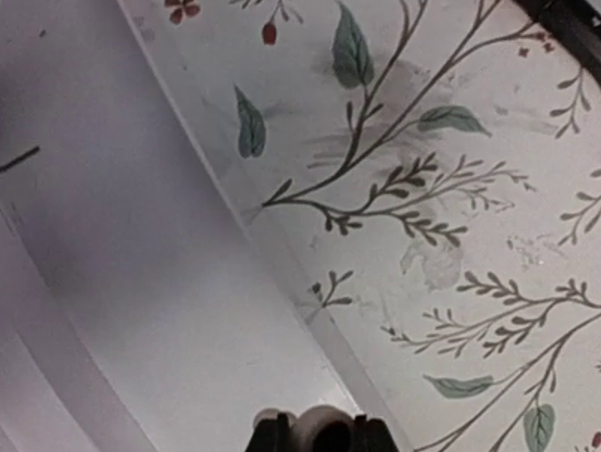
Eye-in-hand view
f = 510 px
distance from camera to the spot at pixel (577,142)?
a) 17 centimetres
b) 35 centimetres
a) 17 centimetres

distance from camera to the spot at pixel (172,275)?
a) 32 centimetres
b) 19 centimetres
b) 19 centimetres

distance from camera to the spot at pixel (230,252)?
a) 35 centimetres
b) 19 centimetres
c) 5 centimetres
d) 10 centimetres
b) 19 centimetres

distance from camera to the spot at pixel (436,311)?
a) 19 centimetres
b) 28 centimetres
a) 19 centimetres

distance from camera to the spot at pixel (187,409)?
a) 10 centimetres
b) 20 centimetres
b) 20 centimetres

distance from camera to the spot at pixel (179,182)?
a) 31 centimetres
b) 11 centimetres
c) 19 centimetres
c) 19 centimetres

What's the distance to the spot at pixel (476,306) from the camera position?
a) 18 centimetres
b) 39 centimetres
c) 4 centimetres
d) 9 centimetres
a) 18 centimetres

